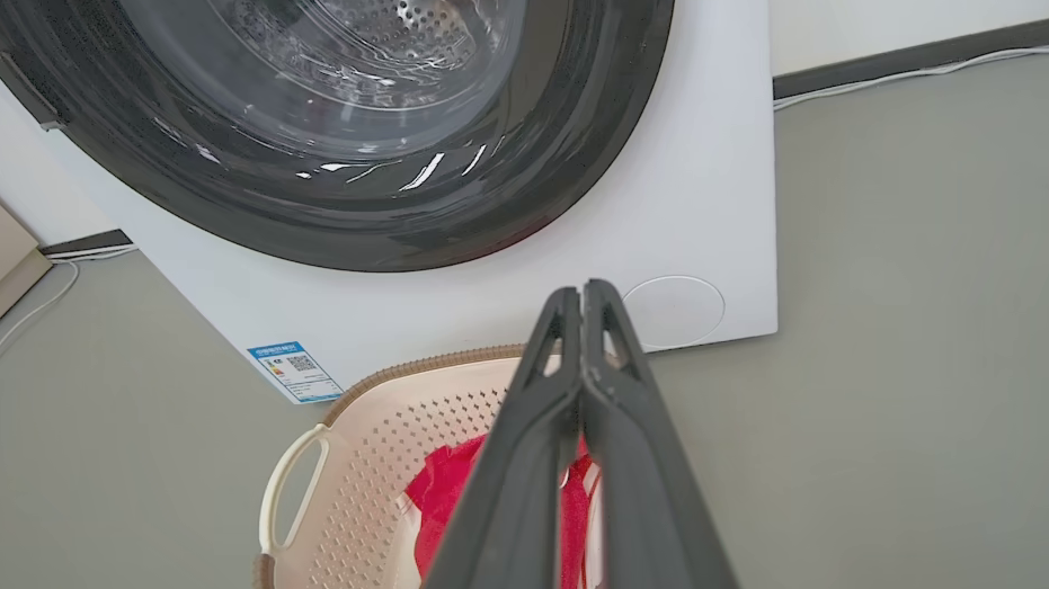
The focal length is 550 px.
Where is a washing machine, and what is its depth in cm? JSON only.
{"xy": [366, 21], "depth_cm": 45.6}
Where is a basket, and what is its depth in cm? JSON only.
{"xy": [421, 404], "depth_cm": 58.7}
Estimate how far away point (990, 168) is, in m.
0.81
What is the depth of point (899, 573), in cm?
44.5
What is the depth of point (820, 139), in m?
0.99
